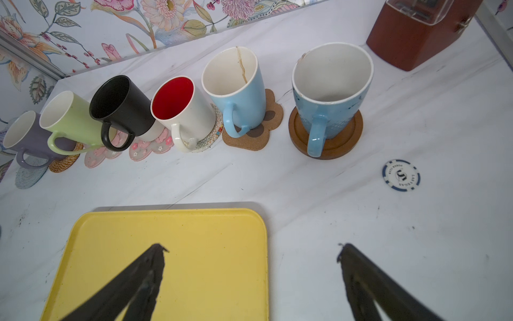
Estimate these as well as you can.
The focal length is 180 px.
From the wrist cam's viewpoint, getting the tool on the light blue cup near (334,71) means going up.
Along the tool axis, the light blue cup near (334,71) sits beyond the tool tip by seven inches.
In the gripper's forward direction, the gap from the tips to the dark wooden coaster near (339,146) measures seven inches.
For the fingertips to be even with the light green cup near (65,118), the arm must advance eleven inches.
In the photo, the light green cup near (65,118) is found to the left of the gripper.
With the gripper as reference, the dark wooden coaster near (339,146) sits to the right.
